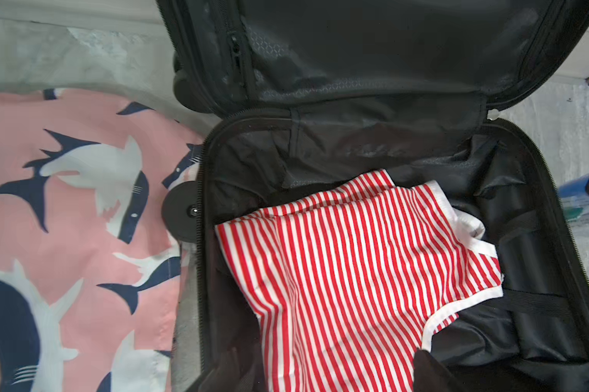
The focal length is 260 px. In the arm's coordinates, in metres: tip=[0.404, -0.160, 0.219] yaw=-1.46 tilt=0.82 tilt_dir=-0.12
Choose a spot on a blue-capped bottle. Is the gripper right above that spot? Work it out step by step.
Blue-capped bottle: pixel (581, 208)
Where the gripper would land: (284, 331)
Gap right in the picture ≈ 0.341 m
Gap up in the picture ≈ 0.122 m
Picture right, in the arm's axes = (cos(yaw), sin(yaw)) = (cos(-1.46), sin(-1.46)) = (0.111, -0.994)
Picture up, in the arm's axes = (-sin(yaw), cos(yaw)) = (0.994, 0.111)
Move = gap right × picture right + gap up × picture up = 0.341 × (0.111, -0.994) + 0.122 × (0.994, 0.111) = (0.159, -0.325) m
Target = tip + move = (0.404, -0.160) + (0.159, -0.325) = (0.563, -0.485) m
Length of the move = √(0.159² + (-0.325)²) = 0.362 m
Lined up (within 0.02 m)? 0.362 ≥ 0.02, so no
